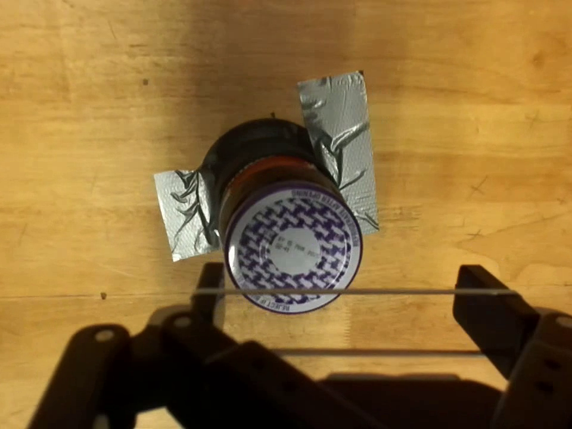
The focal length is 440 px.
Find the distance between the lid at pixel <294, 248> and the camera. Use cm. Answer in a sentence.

It's about 20.5 centimetres away.

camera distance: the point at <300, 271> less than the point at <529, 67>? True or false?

true

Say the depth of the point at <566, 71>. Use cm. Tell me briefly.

About 33.9 centimetres.

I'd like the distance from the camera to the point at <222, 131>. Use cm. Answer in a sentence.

It's about 31.7 centimetres away.

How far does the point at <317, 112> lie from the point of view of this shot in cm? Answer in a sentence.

I'd estimate 32.2 centimetres.

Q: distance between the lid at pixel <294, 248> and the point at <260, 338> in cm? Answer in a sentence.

That's roughly 18.9 centimetres.

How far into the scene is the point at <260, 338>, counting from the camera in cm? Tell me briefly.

37.0 centimetres or so.

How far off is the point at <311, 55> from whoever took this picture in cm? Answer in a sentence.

I'd estimate 31.1 centimetres.

